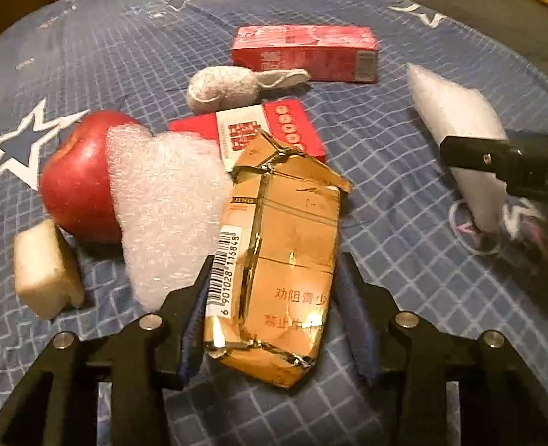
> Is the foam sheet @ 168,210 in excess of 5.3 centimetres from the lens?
Yes.
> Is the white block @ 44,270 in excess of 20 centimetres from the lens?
No.
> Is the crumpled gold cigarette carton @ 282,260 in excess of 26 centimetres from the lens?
No.
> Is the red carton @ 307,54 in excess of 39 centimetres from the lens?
No.
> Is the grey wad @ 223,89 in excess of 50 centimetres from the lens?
No.
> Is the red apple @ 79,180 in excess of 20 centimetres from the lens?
No.
